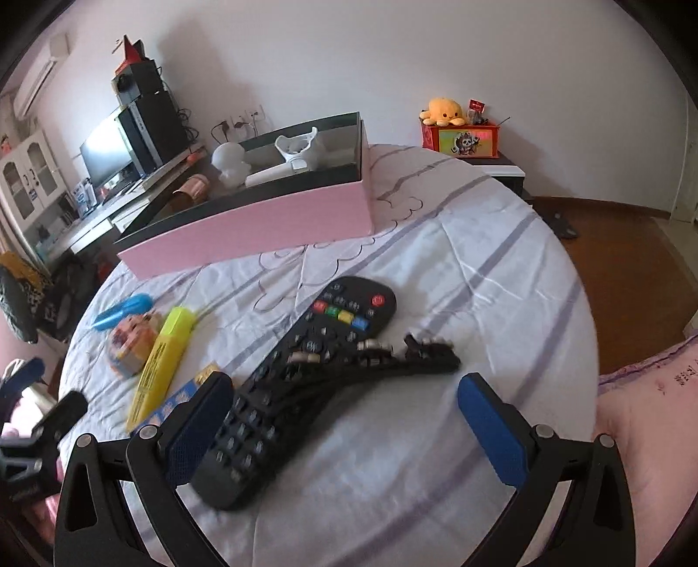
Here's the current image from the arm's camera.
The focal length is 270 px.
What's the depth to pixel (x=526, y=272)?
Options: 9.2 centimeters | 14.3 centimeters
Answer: 14.3 centimeters
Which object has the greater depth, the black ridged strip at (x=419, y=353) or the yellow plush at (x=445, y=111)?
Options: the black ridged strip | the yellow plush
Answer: the yellow plush
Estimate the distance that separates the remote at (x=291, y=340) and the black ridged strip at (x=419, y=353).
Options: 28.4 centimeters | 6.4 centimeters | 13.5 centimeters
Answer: 6.4 centimeters
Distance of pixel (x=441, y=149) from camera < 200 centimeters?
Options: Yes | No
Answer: Yes
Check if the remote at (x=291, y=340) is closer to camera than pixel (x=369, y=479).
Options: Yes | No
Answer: No
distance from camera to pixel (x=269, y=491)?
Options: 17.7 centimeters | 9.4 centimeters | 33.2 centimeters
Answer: 9.4 centimeters
